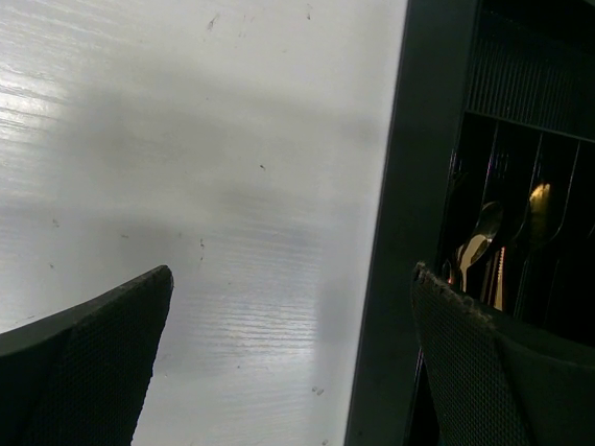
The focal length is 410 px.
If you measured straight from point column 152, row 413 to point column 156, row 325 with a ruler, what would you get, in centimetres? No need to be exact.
10
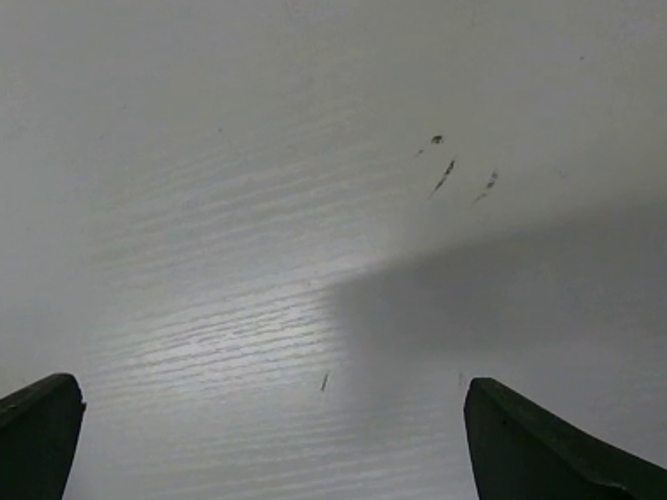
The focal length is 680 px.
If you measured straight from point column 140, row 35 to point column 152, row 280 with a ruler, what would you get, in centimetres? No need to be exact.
9
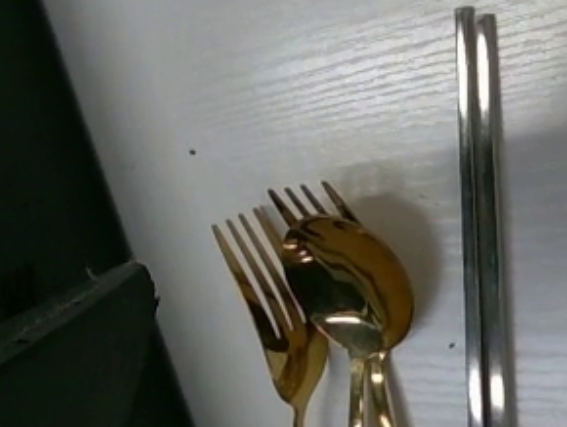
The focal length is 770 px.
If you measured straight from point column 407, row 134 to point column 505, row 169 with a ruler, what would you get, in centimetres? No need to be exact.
3
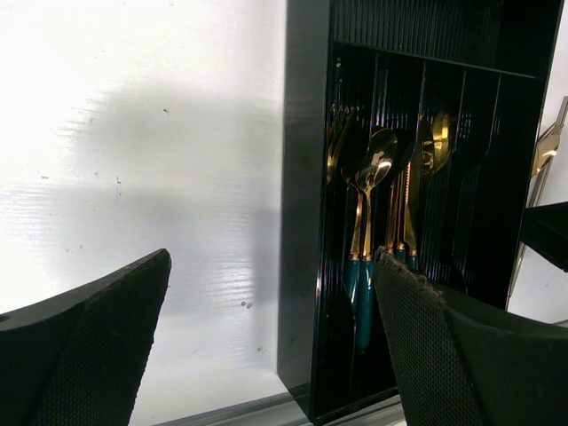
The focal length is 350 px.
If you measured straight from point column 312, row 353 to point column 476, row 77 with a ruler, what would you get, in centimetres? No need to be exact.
24
